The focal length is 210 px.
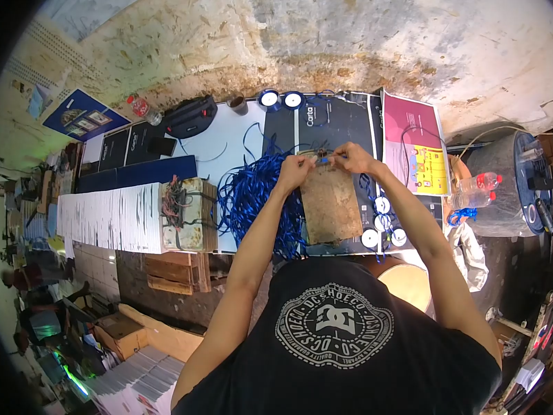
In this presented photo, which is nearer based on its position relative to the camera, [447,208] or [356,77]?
[356,77]

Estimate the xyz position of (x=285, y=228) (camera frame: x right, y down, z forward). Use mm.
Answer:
(30, 69, 688)

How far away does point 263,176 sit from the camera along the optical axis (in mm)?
666

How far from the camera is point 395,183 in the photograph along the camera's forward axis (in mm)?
406

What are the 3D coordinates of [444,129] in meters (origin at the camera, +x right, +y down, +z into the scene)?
(0.965, -0.462, 0.881)

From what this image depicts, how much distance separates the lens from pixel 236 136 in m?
0.780

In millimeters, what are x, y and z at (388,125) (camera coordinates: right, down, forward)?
(430, -324, 697)

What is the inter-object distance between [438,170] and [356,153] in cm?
48.2

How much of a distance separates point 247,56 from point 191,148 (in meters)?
0.445

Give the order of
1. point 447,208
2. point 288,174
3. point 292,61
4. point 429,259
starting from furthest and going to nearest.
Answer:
1. point 447,208
2. point 292,61
3. point 288,174
4. point 429,259

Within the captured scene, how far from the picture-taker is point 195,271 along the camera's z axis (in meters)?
0.990

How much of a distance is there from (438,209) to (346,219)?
0.417 metres

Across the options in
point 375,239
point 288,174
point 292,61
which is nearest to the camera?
point 288,174

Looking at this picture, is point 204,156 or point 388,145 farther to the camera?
point 204,156

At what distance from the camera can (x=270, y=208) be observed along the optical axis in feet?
1.548

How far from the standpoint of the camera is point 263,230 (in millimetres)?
447

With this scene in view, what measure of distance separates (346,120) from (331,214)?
1.279ft

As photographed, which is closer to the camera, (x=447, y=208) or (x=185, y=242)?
(x=185, y=242)

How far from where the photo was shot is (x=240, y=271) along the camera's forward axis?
39.7 centimetres

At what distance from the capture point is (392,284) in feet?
2.750

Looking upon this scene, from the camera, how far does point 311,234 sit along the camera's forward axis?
59.5 cm

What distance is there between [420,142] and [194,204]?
0.864 m

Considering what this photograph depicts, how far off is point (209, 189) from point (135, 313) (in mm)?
2215
